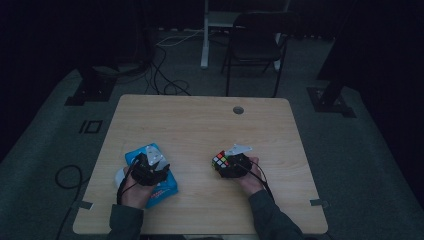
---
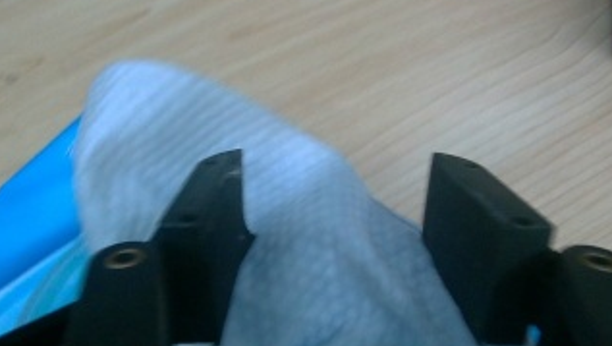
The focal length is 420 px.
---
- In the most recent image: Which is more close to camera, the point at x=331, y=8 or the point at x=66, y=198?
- The point at x=66, y=198
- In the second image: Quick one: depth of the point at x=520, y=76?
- 20.7 cm
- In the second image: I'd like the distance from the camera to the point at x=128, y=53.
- 24.6 cm
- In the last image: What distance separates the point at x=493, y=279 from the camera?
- 7.6 cm
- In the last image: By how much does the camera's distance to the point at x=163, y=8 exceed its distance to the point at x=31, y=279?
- 14.6 cm
